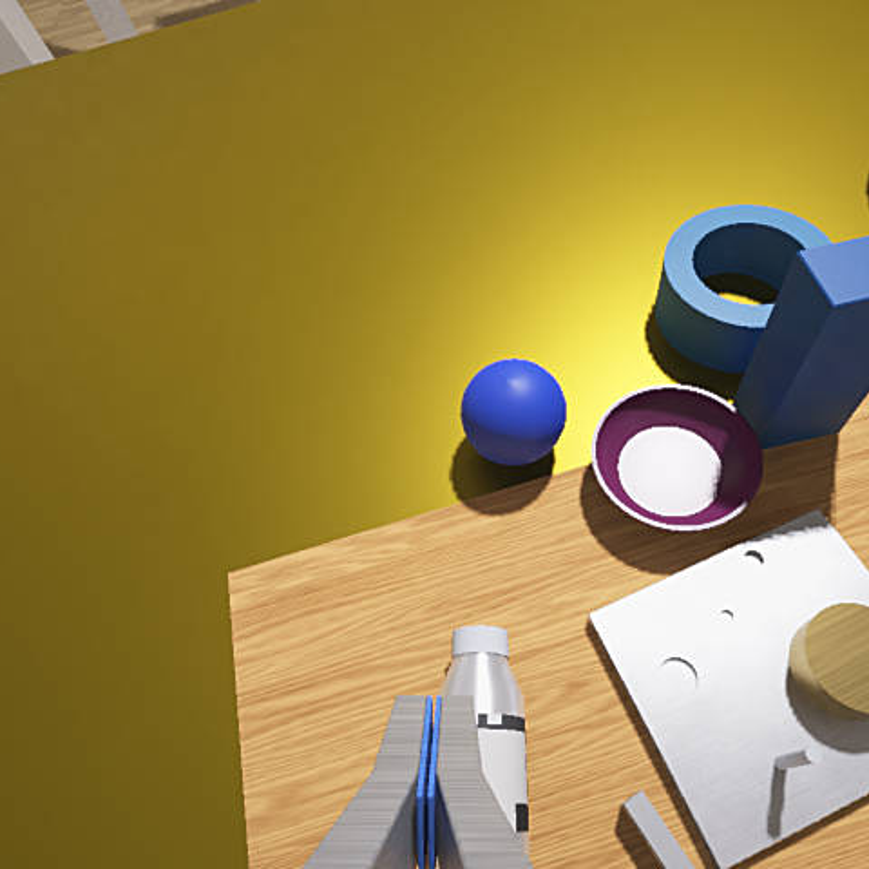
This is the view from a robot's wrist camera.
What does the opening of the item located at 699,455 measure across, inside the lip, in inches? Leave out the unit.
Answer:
3.7
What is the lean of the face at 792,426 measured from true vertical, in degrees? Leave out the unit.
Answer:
0
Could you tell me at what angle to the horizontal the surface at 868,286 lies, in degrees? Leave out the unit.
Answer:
1
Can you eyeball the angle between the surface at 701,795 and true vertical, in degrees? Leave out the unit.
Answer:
90
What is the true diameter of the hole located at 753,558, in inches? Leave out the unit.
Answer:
0.4
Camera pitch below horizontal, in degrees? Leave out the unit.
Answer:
58
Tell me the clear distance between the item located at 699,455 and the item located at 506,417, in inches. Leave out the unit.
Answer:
0.7
